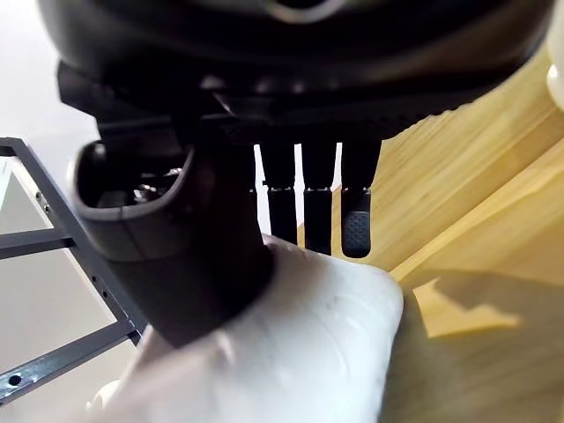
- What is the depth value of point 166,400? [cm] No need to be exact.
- approximately 6 cm
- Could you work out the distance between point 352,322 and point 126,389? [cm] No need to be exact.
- approximately 7 cm
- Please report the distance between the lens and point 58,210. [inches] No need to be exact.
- approximately 18 in
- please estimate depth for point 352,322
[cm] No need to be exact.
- approximately 8 cm
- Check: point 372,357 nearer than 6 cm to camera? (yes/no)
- no
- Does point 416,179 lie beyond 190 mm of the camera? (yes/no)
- no
